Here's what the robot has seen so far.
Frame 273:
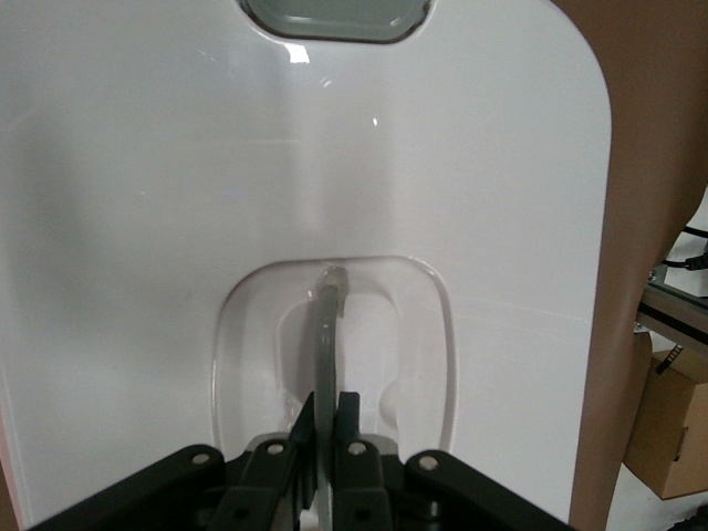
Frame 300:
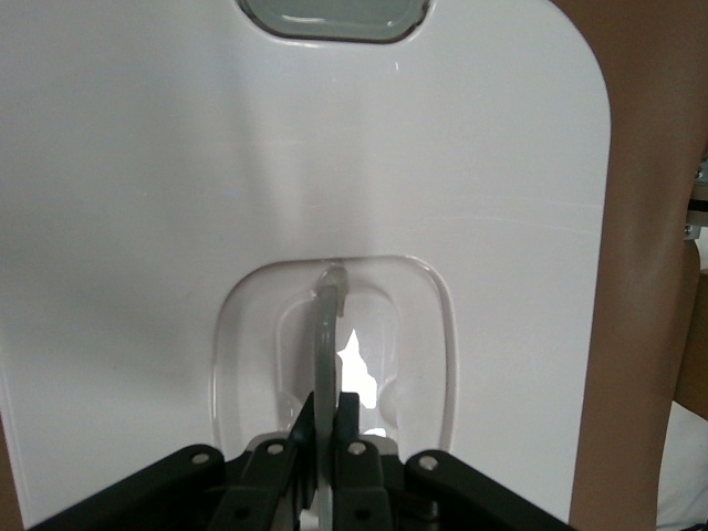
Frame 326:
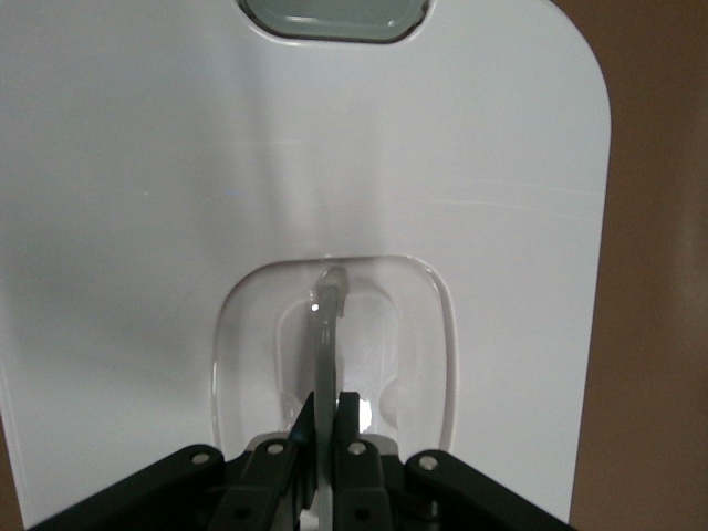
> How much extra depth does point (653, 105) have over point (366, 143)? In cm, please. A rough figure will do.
21 cm
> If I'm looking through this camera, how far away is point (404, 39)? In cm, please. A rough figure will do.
14 cm
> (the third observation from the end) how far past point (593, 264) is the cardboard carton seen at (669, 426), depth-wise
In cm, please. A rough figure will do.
32 cm
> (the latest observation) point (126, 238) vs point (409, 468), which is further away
point (126, 238)
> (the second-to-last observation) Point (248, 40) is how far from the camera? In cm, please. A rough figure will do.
15 cm
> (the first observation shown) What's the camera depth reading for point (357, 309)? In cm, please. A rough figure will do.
17 cm
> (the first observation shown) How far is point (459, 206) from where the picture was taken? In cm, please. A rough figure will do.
17 cm
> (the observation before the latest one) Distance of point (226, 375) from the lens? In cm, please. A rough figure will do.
17 cm
